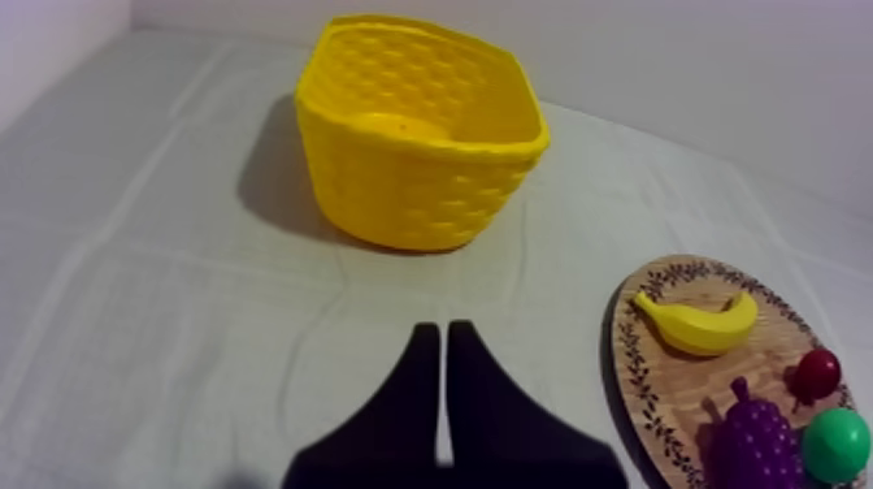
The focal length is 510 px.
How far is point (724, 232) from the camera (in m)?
0.576
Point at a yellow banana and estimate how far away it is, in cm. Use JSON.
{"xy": [702, 332], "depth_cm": 37.4}
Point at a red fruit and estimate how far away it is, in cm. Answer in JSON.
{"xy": [816, 376], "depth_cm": 37.0}
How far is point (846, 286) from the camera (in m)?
0.571
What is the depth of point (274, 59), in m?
0.619
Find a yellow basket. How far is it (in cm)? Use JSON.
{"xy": [392, 173], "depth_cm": 33.3}
